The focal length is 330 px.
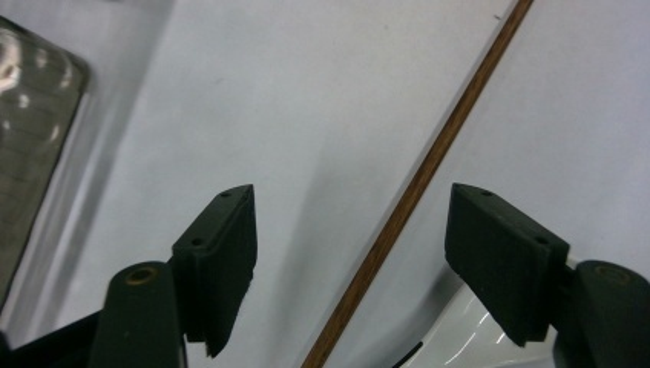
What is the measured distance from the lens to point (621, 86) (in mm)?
139

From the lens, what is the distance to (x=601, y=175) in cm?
13.9

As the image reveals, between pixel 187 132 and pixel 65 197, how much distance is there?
0.065 meters

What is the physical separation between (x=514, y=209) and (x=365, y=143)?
7.4cm

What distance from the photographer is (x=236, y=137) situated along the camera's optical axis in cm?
14.8

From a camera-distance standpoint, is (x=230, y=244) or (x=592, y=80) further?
(x=592, y=80)

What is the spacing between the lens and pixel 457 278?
14.2cm

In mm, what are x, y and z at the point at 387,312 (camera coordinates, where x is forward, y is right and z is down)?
(144, 27, 55)

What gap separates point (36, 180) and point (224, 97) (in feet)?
0.286

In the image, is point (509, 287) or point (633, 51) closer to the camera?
point (509, 287)

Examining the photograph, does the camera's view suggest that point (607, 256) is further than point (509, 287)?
Yes

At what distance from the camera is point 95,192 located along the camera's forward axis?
152 mm

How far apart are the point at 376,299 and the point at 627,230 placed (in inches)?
4.30

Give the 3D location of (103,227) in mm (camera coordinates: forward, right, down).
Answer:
(151, -101, 20)

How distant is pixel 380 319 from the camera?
0.472ft

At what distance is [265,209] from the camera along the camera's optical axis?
5.80 inches

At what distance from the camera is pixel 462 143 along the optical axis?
14.2 cm
